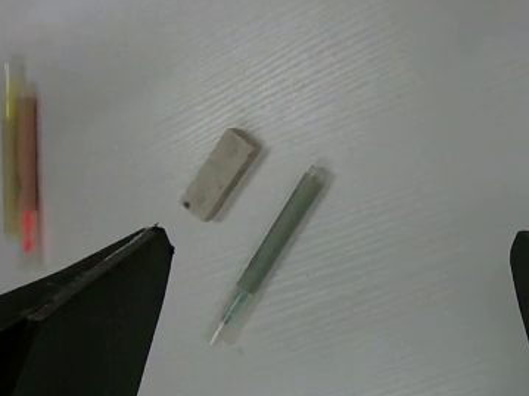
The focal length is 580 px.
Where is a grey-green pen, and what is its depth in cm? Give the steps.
Position in the image: (314, 178)
Edge pixels: (212, 344), (322, 168)
Apparent span = √((322 − 212)² + (344 − 168)²) = 208 px
Real span ≈ 12.3 cm
Depth = focal length × real span / apparent span = 580 × 12.3 / 208 = 34.3 cm
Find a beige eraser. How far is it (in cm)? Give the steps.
Position in the image: (235, 152)
Edge pixels: (194, 213), (246, 134)
Apparent span = √((246 − 194)² + (213 − 134)²) = 95 px
Real span ≈ 5.4 cm
Depth = focal length × real span / apparent span = 580 × 5.4 / 95 = 33.0 cm
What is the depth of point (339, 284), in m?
0.314
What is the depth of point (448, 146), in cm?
29.6
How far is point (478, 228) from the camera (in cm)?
29.1
